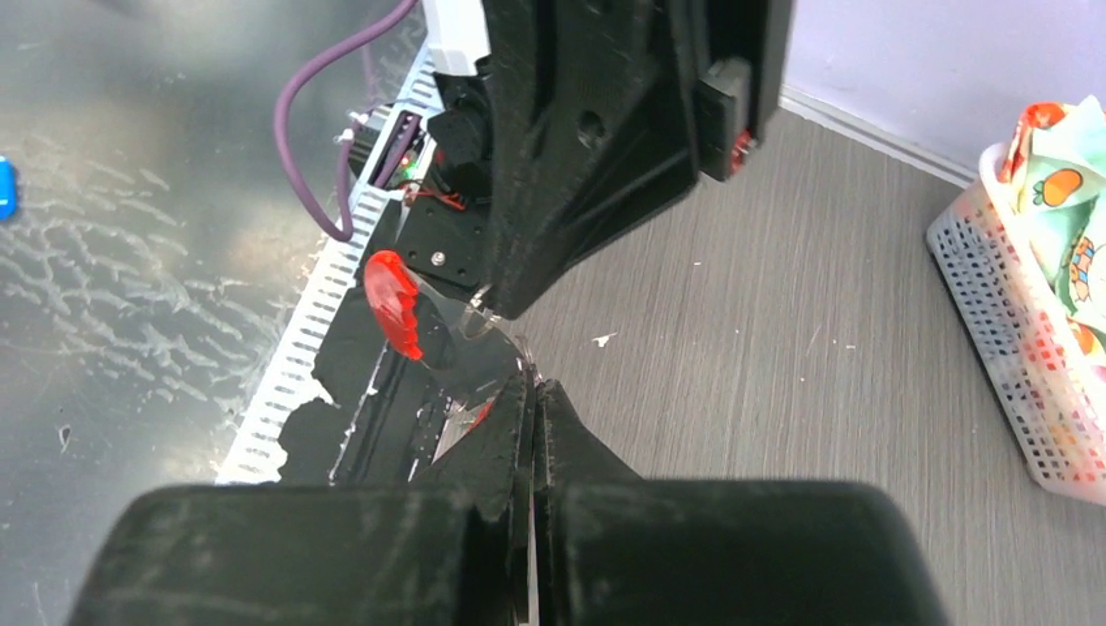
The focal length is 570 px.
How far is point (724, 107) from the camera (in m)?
0.144
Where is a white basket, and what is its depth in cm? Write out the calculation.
Pixel: (1046, 384)
Endpoints: (978, 353), (1065, 318)
Span in pixels = √((1065 - 978)² + (353 - 318)²) = 94 px
Actual span ≈ 8.2 cm
Depth = focal length · actual span / span in pixels = 570 · 8.2 / 94 = 49.7 cm
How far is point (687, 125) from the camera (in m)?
0.151
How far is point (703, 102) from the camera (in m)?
0.146
